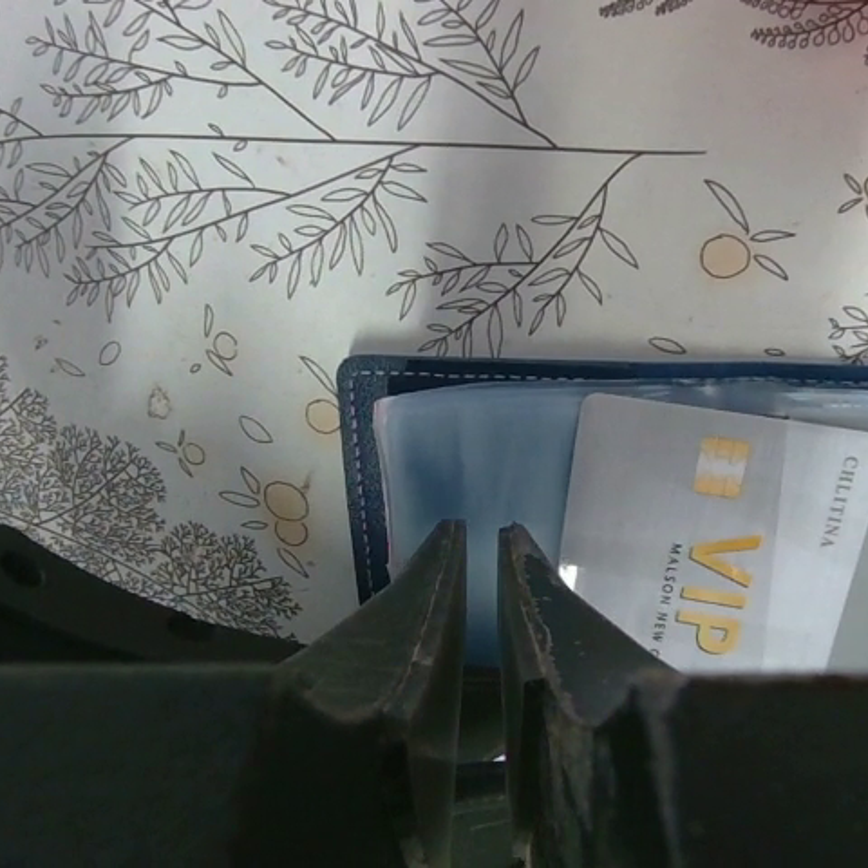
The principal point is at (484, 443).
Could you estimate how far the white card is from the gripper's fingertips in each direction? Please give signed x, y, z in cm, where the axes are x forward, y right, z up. [-0.4, 4.4, 0.8]
